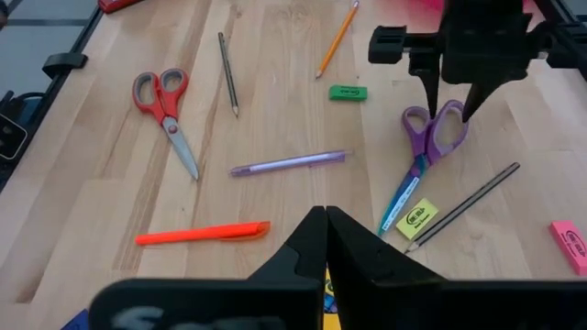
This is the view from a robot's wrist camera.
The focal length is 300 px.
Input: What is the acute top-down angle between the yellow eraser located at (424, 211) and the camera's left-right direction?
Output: about 39°
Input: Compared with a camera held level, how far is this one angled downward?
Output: about 60°
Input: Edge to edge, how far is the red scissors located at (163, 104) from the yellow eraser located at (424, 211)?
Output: about 22.1 centimetres
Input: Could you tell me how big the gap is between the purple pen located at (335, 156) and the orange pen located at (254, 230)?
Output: about 5.9 centimetres
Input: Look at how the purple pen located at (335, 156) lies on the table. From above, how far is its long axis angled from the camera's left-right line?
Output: about 9°
